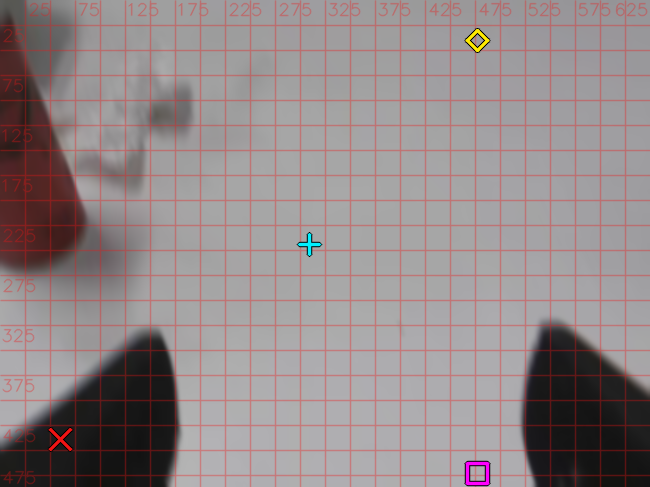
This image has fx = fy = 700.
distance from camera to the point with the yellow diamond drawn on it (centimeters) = 53
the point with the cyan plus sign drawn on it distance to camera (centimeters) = 40
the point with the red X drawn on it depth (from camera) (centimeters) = 9
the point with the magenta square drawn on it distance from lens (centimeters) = 32
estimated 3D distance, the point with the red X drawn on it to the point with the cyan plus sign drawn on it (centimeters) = 32
